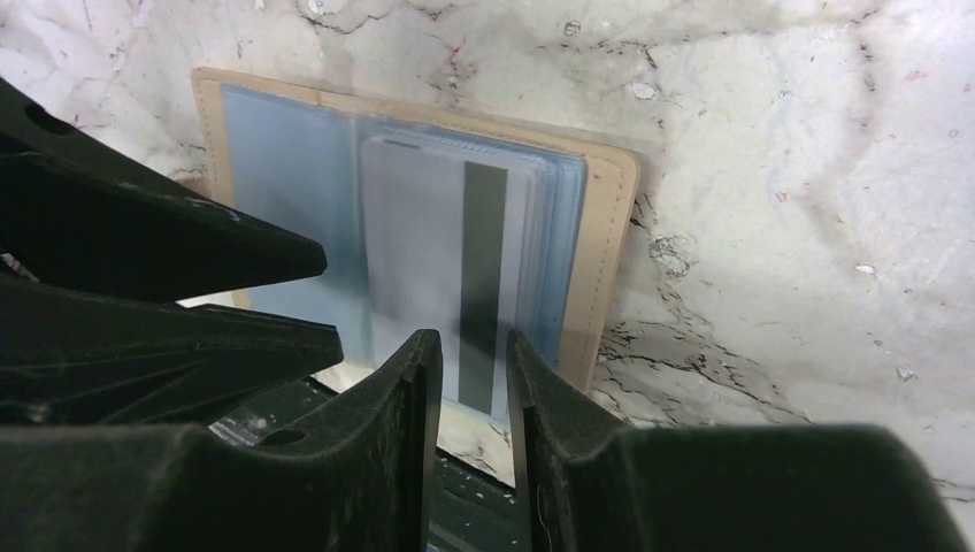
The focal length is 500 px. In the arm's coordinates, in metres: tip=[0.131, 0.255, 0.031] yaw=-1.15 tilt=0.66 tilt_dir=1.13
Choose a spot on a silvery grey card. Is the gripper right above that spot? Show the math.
Silvery grey card: pixel (420, 242)
Spot straight below the gripper: (486, 329)
Error right in the picture ≈ -0.022 m
Error up in the picture ≈ 0.026 m
Picture right, in the arm's axes = (cos(yaw), sin(yaw)) = (cos(-1.15), sin(-1.15)) = (0.408, -0.913)
Picture up, in the arm's axes = (-sin(yaw), cos(yaw)) = (0.913, 0.408)
Move = error right × picture right + error up × picture up = -0.022 × (0.408, -0.913) + 0.026 × (0.913, 0.408) = (0.015, 0.031) m
New position = tip + move = (0.131, 0.255) + (0.015, 0.031) = (0.146, 0.286) m
Length of the move = √(0.015² + 0.031²) = 0.034 m
Lined up (within 0.02 m)? 0.034 ≥ 0.02, so no
